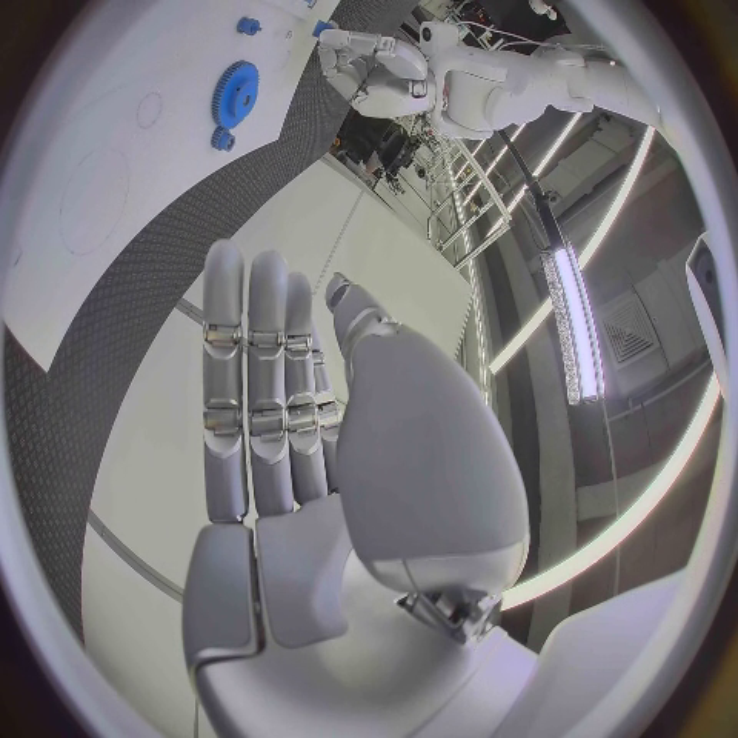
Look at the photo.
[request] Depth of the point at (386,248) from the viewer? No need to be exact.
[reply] 120 centimeters.
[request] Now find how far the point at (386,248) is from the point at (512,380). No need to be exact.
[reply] 201 centimeters.
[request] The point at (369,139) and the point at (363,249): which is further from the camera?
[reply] The point at (369,139).
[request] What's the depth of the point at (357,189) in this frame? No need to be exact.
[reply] 111 centimeters.
